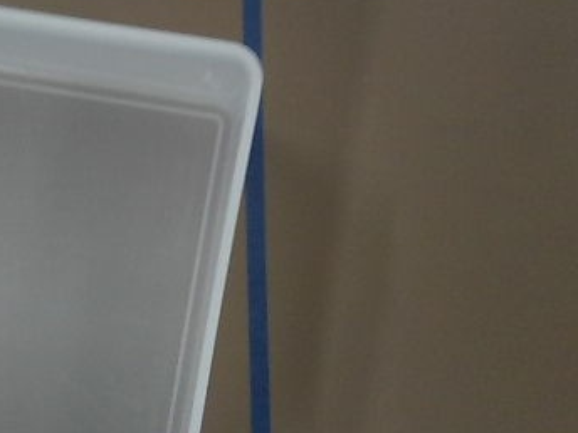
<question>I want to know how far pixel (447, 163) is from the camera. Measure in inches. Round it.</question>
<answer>16 in</answer>
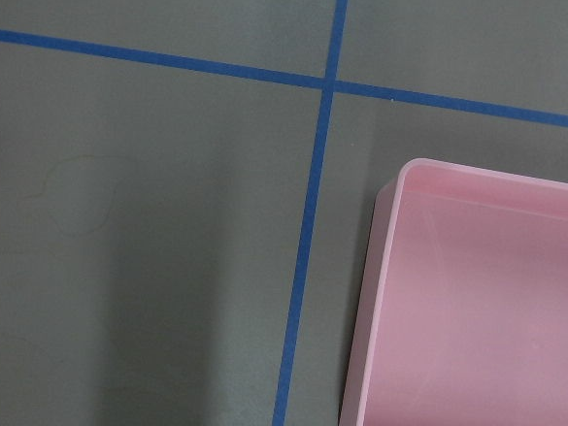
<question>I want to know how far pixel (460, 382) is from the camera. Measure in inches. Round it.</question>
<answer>15 in</answer>
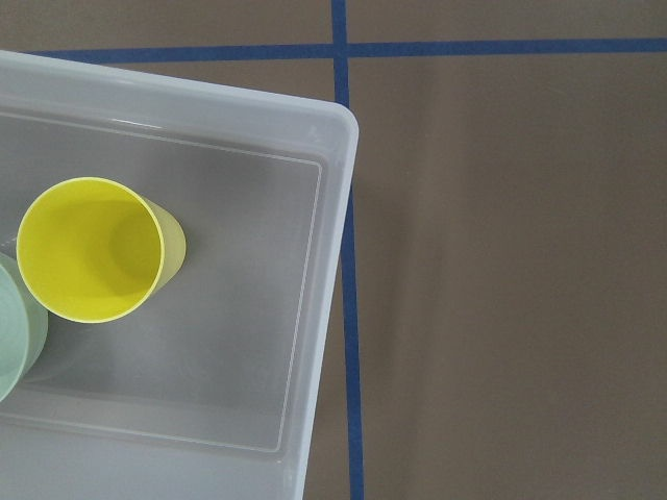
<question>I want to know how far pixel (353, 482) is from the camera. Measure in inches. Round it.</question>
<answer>14 in</answer>
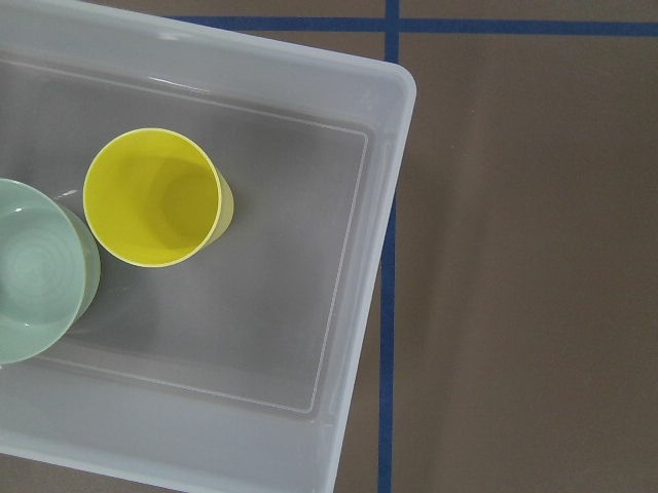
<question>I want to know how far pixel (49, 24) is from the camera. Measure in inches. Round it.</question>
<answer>11 in</answer>
